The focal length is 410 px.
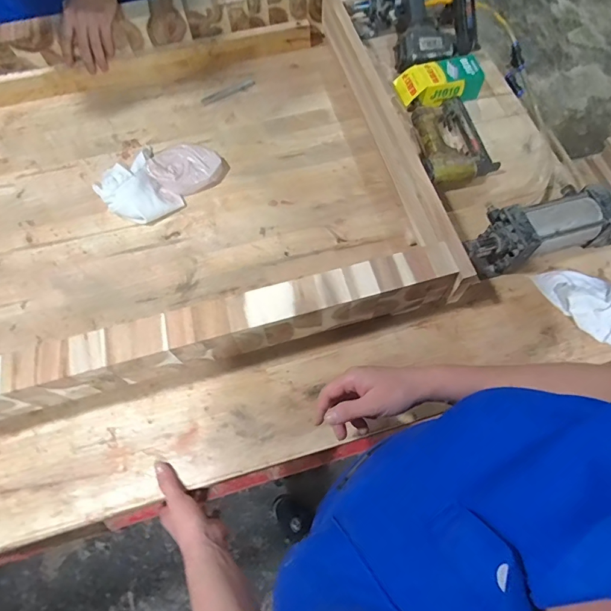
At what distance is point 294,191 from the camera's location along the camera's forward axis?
0.729 metres

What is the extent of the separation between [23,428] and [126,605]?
35.84 inches

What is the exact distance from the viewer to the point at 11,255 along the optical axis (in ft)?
2.295

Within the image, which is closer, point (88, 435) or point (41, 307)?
point (88, 435)

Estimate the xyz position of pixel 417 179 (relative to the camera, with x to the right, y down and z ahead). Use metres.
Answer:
(0.168, -0.187, 0.604)

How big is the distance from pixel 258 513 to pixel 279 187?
996mm

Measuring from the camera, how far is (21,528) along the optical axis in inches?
21.07

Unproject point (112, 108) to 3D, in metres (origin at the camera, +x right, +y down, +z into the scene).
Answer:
(-0.376, -0.386, 0.822)

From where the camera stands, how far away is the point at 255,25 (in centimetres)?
82.3

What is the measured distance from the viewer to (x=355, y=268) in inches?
21.71

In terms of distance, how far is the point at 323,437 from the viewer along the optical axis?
0.563 metres

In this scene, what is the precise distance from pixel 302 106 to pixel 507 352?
1.930 feet

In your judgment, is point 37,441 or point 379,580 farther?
point 37,441

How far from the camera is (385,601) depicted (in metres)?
0.204

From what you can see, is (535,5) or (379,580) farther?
(535,5)

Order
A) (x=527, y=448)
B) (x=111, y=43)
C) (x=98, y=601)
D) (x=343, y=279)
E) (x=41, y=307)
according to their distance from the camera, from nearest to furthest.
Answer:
(x=527, y=448)
(x=343, y=279)
(x=41, y=307)
(x=111, y=43)
(x=98, y=601)

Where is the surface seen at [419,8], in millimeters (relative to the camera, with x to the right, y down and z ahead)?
(219, -566, 774)

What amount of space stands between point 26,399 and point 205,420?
221 millimetres

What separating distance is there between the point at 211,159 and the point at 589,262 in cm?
66.6

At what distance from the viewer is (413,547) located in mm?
224

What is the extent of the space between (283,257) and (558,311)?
440 millimetres

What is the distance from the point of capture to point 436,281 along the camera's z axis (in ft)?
1.791

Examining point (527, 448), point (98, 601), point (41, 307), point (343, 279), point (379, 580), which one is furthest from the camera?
point (98, 601)
